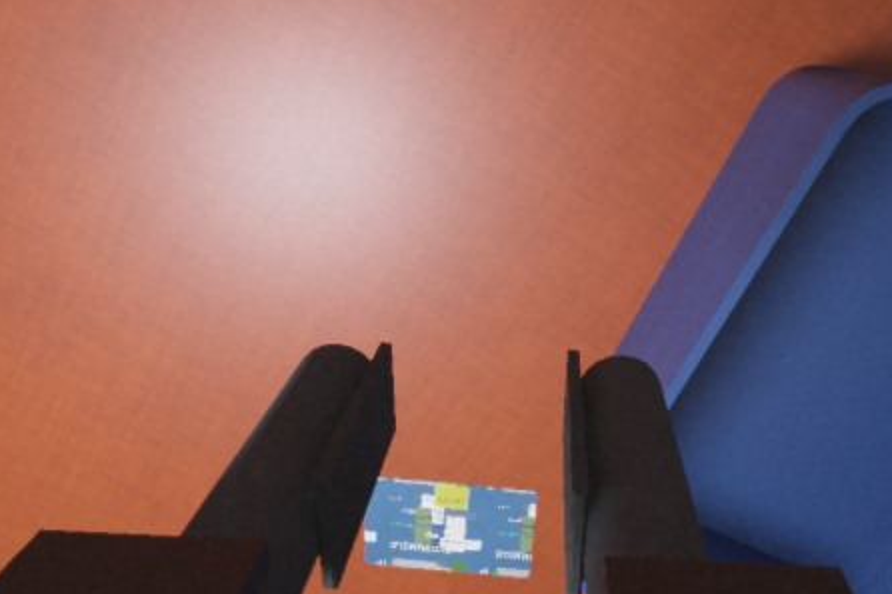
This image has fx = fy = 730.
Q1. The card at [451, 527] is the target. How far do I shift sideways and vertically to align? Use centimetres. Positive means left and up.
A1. 3.7, -18.6

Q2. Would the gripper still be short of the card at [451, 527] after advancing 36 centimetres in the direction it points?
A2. No.

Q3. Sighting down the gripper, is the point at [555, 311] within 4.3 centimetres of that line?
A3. No.

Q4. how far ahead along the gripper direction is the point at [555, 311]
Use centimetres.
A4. 19.2

